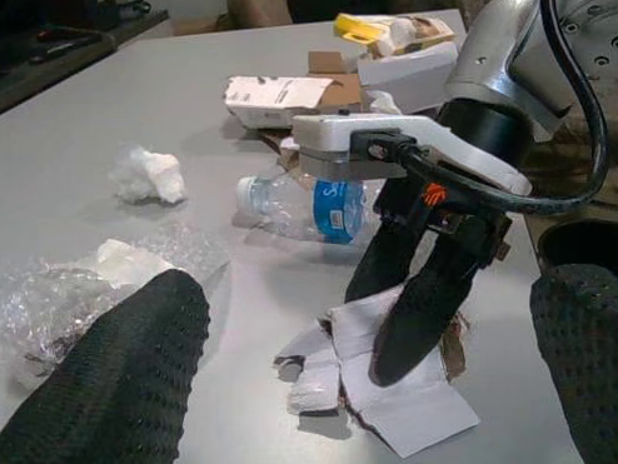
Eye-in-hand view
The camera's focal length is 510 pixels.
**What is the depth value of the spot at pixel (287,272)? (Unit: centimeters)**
34.1

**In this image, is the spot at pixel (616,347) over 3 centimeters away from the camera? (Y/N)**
Y

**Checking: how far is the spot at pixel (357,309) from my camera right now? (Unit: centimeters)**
24.8

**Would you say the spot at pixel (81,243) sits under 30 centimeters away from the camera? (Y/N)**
N

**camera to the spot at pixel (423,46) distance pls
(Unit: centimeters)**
71.2

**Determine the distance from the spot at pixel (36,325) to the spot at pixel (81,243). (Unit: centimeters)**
18.0

